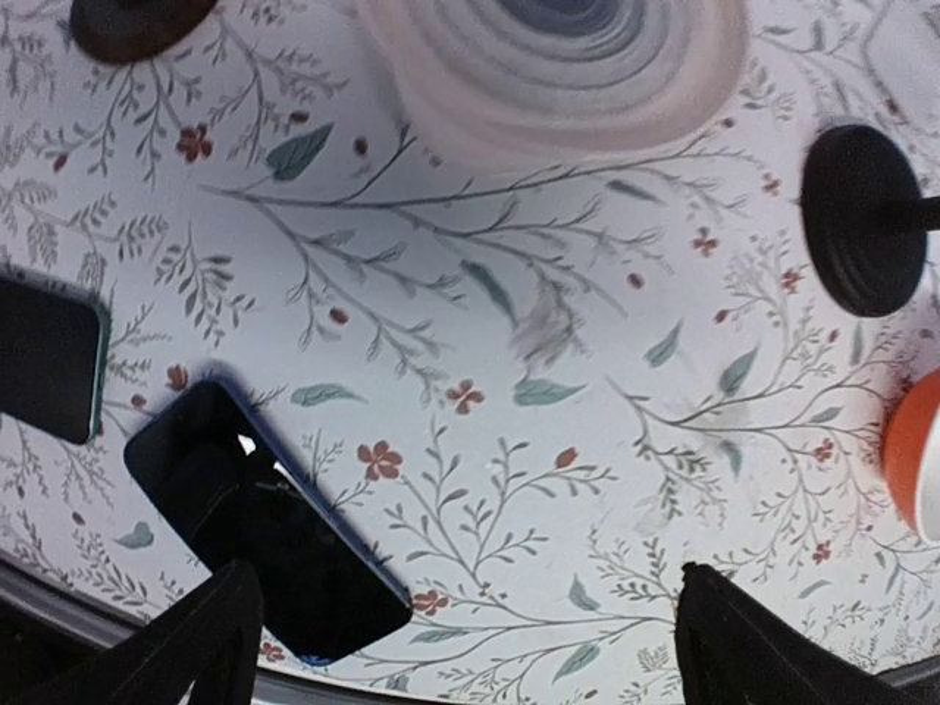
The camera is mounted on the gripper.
In a top-bottom mirrored copy of this photo, which side shows the glossy black phone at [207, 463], right or left?
A) right
B) left
B)
From the camera's view, which side of the gripper is the glossy black phone on, left or right?
A) left
B) right
A)
